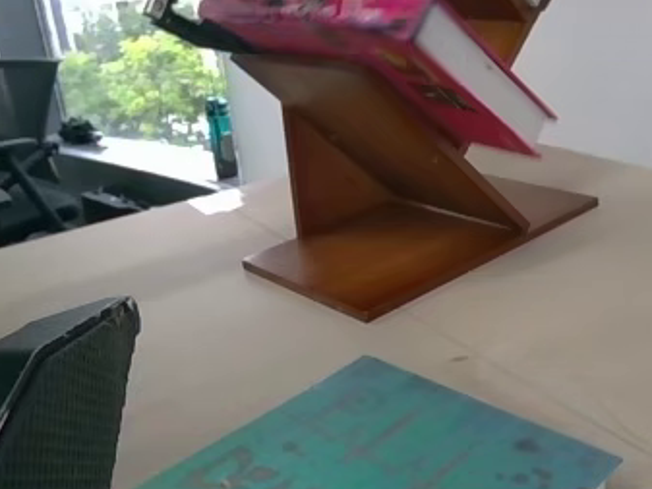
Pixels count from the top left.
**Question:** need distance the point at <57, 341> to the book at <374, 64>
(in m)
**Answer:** 0.422 m

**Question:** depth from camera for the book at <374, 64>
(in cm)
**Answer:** 47.8 cm

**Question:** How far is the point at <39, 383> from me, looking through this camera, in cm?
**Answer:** 7.3 cm

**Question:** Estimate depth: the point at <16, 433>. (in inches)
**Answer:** 2.7 in

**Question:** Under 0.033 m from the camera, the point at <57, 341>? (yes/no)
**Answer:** no

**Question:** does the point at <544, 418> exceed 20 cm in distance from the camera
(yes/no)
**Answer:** yes

